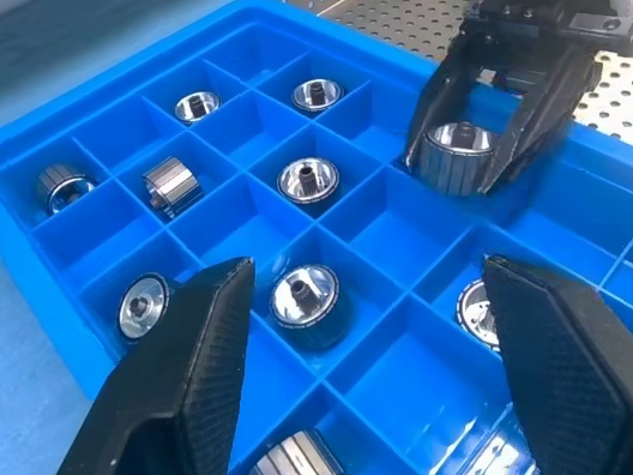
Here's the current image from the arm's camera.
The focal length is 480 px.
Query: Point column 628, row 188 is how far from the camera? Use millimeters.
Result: 212 mm
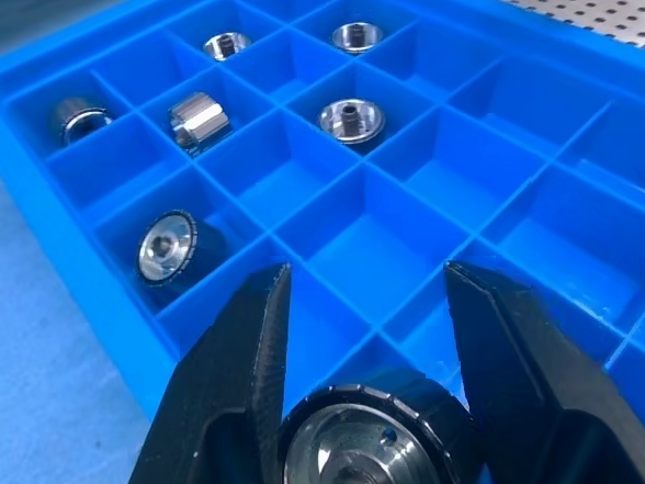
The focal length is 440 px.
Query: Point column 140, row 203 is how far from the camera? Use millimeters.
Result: 191 mm
